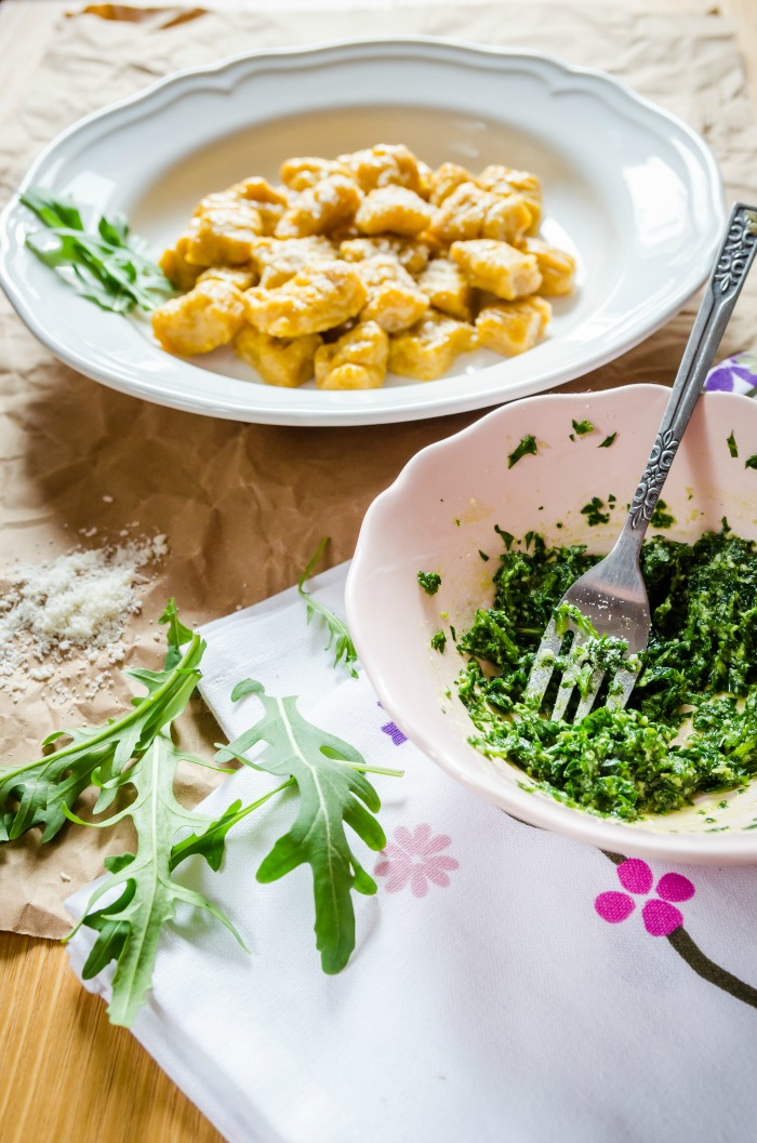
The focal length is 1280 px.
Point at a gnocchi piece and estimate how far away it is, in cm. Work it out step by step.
Location: (307, 301)
Edges: (247, 318), (362, 284)
Apparent span = sqrt((362 - 247)^2 + (318 - 284)^2) = 120 px
Real span: about 4.1 cm
Distance from the camera = focal length * real span / apparent span = 1280 * 4.1 / 120 = 43.7 cm
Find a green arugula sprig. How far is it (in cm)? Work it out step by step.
Location: (317, 814)
Edges: (253, 679), (349, 958)
Apparent span = sqrt((349 - 253)^2 + (958 - 679)^2) = 295 px
Real span: about 7.1 cm
Distance from the camera = focal length * real span / apparent span = 1280 * 7.1 / 295 = 30.8 cm
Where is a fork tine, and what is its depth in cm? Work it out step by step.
Location: (543, 665)
Edges: (532, 705), (554, 620)
Apparent span = sqrt((554 - 532)^2 + (705 - 620)^2) = 88 px
Real span: about 2.2 cm
Distance from the camera = focal length * real span / apparent span = 1280 * 2.2 / 88 = 32.0 cm
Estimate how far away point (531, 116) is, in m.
0.534
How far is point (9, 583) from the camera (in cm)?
39.5
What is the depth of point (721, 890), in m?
0.302
